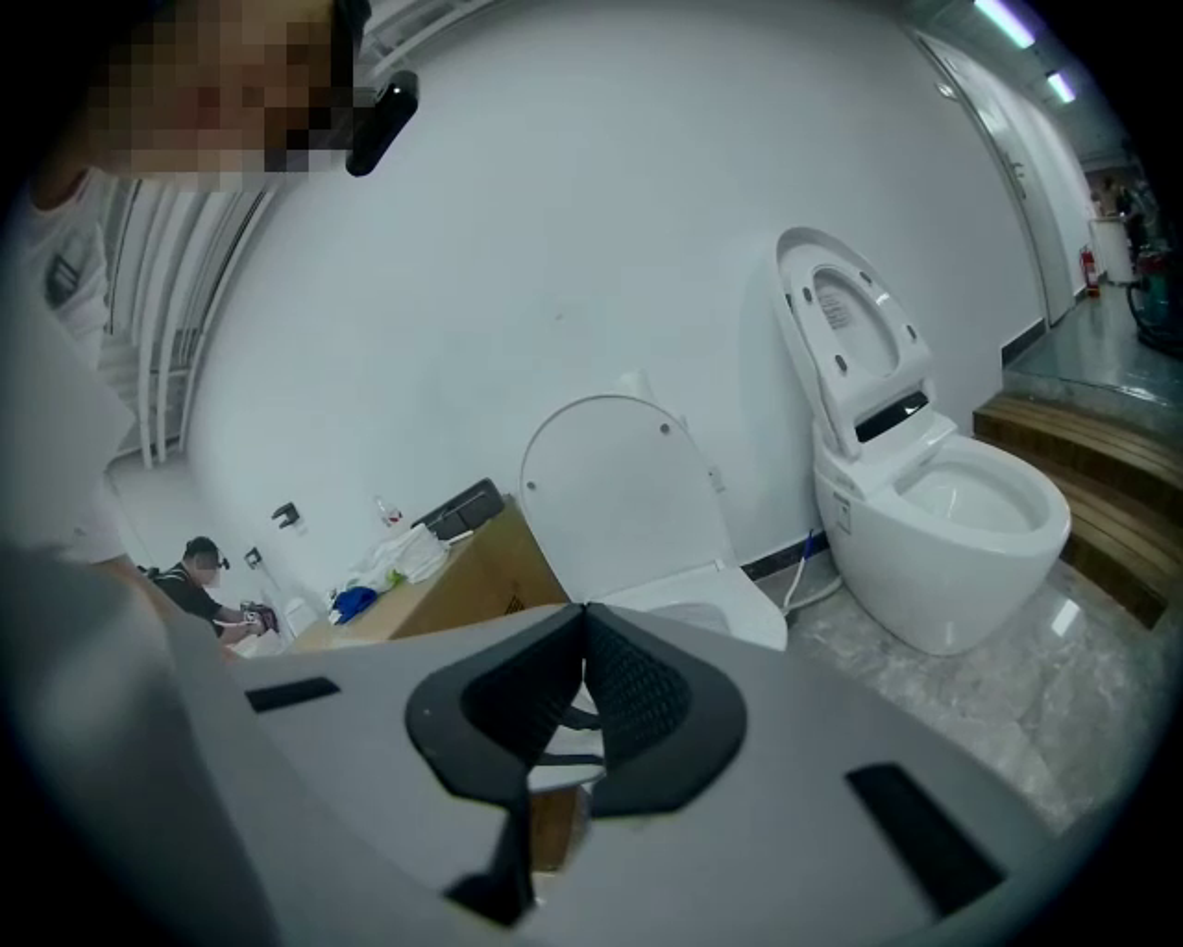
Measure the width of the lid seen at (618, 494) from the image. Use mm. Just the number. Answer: 361
